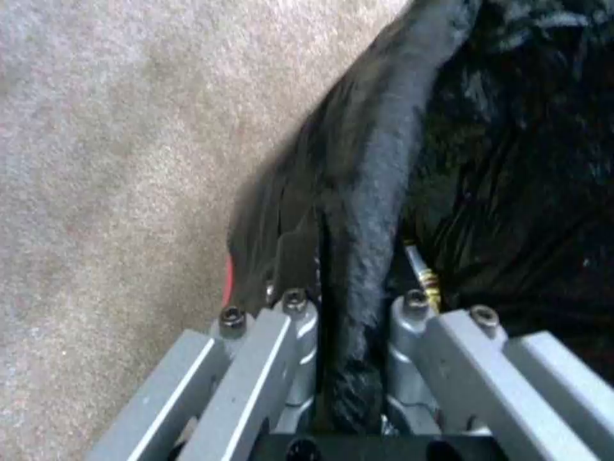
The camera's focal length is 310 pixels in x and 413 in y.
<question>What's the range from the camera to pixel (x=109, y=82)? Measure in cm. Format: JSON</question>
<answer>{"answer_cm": 28.8}</answer>
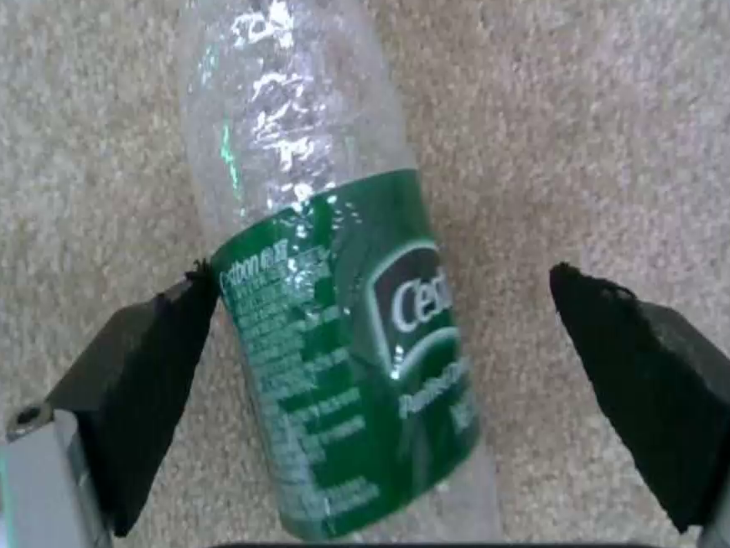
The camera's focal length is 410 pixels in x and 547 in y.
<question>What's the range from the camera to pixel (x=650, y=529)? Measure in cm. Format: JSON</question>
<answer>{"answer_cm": 15.4}</answer>
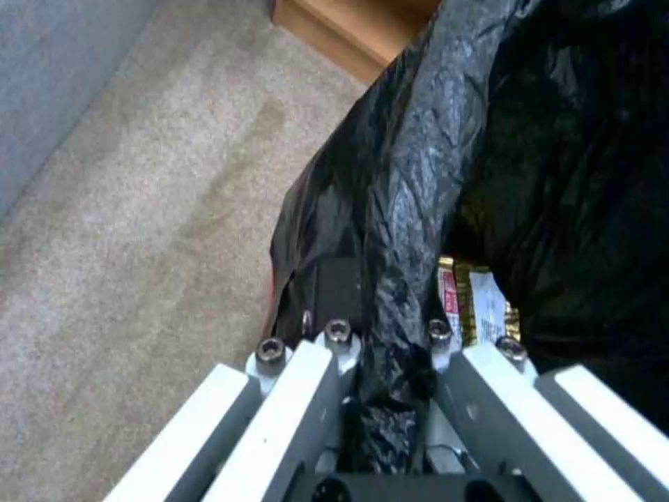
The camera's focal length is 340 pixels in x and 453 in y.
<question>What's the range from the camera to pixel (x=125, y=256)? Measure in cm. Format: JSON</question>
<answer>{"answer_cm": 39.4}</answer>
